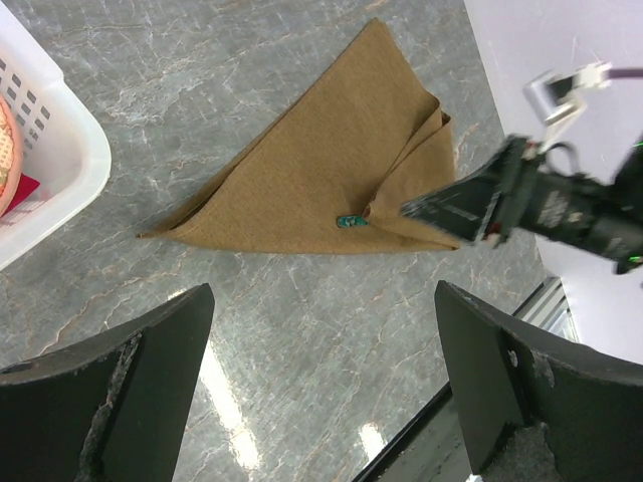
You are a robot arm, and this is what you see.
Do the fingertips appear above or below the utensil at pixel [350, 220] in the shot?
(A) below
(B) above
A
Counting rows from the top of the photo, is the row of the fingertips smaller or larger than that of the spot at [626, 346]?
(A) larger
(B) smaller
B
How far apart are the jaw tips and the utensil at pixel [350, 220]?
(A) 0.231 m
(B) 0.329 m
B
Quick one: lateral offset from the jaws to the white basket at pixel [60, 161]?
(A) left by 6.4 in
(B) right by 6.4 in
A
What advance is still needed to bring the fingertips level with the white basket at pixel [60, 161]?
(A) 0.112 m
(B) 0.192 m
A
